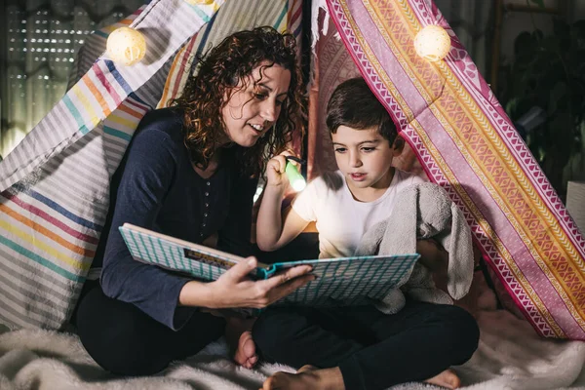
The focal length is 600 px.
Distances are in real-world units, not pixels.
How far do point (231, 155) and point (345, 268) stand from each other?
455 mm

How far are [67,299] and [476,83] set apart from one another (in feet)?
3.20

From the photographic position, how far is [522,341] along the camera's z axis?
1.39 metres

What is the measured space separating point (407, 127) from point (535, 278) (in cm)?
45

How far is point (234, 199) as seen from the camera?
138 cm

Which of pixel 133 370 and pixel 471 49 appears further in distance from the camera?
pixel 471 49

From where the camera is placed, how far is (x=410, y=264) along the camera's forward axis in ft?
3.36

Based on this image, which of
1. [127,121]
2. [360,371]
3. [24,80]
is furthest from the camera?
[24,80]

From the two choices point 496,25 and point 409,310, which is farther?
point 496,25

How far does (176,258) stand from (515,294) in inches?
31.6

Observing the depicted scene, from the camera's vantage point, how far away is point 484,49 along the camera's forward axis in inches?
116

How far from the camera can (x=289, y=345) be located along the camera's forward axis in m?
1.14

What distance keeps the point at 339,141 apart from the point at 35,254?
0.68 metres

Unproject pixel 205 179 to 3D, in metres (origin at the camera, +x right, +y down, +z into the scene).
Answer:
(-0.18, -0.03, 1.25)

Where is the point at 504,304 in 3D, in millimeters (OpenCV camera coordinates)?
(556, 288, 1582)

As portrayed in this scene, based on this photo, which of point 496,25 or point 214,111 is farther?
point 496,25

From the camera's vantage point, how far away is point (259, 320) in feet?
3.91

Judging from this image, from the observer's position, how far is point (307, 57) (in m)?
1.65

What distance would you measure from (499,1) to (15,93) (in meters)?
2.35

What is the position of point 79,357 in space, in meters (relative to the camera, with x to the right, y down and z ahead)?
(-0.42, 0.32, 1.20)

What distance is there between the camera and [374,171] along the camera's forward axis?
4.20 feet

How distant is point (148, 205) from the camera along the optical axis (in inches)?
43.1

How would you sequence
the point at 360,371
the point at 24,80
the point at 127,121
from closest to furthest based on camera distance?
the point at 360,371 → the point at 127,121 → the point at 24,80
